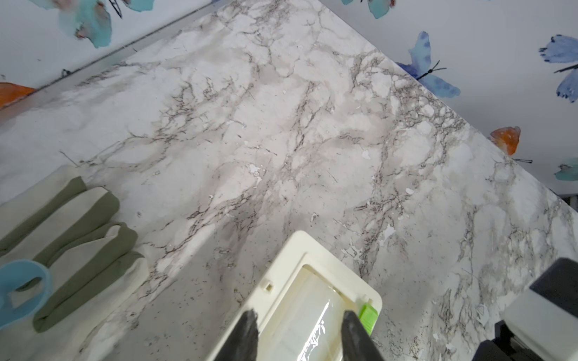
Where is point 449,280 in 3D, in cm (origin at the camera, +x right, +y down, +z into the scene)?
(21.2, 12.4, 30.2)

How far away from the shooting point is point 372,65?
43.3cm

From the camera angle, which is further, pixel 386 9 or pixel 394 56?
pixel 394 56

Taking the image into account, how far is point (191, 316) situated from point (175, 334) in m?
0.018

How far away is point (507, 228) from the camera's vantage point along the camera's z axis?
36.4 cm

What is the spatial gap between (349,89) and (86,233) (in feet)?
1.248

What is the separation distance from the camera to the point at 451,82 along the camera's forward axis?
487 mm

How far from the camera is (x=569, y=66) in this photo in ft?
1.212

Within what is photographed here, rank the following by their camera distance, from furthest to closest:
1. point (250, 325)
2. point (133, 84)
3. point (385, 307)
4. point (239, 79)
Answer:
point (239, 79) → point (133, 84) → point (385, 307) → point (250, 325)

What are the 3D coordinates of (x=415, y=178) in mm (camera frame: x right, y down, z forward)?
(193, -2, 354)

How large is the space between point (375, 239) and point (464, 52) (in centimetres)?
39.8

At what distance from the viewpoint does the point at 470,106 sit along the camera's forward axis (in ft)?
1.612

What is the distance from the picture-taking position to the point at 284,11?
0.426m

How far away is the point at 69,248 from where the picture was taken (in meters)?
0.206

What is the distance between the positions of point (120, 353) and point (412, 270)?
0.315 m

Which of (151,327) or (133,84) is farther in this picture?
(133,84)

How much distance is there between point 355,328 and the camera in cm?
8.2

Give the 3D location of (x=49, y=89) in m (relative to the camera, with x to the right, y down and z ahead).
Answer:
(-0.267, -0.095, 0.273)

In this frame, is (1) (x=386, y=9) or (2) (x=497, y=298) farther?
(1) (x=386, y=9)

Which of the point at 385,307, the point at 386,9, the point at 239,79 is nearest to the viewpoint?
the point at 385,307

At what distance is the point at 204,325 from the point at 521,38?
602mm

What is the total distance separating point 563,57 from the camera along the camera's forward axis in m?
0.369

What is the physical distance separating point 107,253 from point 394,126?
40.2cm
